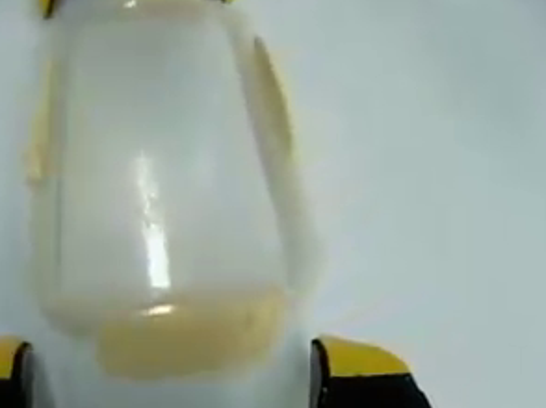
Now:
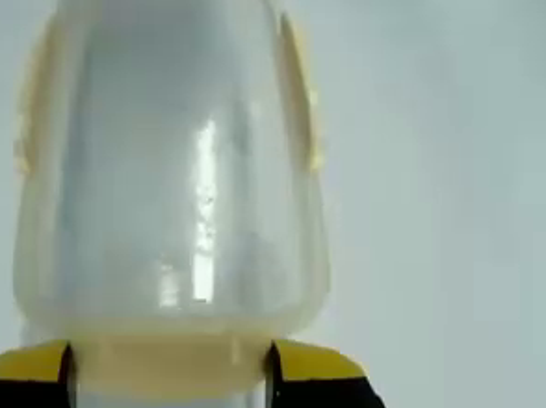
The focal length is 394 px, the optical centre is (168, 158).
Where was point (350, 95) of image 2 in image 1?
[442, 199]
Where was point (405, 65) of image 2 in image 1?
[484, 136]
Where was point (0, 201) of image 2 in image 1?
out of view
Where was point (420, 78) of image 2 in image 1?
[501, 151]
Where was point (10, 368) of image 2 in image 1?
on the gripper
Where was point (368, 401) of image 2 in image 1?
on the gripper
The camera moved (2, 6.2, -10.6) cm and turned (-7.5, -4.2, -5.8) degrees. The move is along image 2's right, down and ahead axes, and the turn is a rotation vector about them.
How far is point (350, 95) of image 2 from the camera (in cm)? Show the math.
In image 1: (442, 199)
Lens distortion: too large to triangulate
Depth by eye ≈ 26.8 cm
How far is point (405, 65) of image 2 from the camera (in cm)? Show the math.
In image 1: (484, 136)
Lens distortion: too large to triangulate
Depth by eye ≈ 28.4 cm
